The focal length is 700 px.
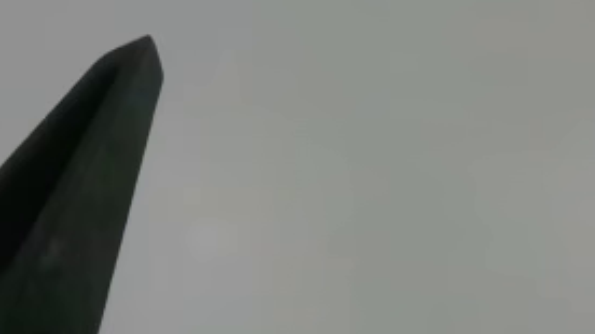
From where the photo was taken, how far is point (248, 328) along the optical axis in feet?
0.846

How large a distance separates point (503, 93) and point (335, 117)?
80 mm

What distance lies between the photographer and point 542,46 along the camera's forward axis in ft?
1.101

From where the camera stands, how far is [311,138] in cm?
31.2

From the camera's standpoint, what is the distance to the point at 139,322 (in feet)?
0.868

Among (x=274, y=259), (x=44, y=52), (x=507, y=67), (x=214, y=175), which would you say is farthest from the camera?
(x=44, y=52)

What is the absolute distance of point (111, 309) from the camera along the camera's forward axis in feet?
0.887

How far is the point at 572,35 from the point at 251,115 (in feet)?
0.548

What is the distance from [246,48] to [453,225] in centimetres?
14.6

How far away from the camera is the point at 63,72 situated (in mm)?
358

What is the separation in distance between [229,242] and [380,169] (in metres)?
0.069

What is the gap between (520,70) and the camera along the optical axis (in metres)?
0.326

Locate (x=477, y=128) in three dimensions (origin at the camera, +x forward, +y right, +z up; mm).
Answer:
(305, 81, 17)

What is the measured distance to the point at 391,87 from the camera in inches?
12.92

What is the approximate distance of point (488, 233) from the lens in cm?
27.0

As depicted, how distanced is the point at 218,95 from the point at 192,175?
0.157 feet

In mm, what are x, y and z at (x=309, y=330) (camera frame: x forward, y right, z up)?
(254, 5, -57)

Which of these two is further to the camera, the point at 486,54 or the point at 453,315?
the point at 486,54

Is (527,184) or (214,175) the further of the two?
(214,175)

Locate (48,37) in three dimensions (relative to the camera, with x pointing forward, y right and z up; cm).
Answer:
(37.7, -12.9, 6.9)

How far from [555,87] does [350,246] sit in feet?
0.422

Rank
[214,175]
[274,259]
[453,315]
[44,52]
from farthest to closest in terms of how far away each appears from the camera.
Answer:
[44,52] → [214,175] → [274,259] → [453,315]

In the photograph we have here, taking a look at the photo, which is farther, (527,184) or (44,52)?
(44,52)
